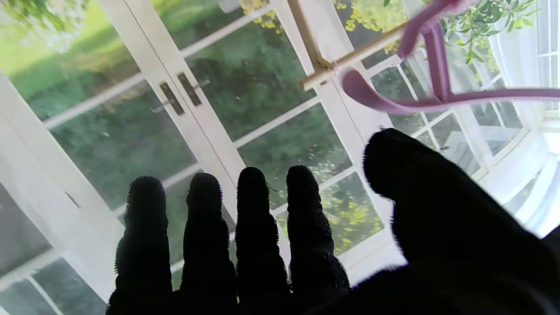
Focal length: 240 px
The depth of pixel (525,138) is 66 centimeters.
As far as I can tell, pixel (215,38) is 49 centimeters from the camera.
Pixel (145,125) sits 50 centimeters from the camera.
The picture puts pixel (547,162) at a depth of 68 centimeters.
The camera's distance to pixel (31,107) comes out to 44 centimeters.
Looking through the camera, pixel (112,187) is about 50 centimeters away.
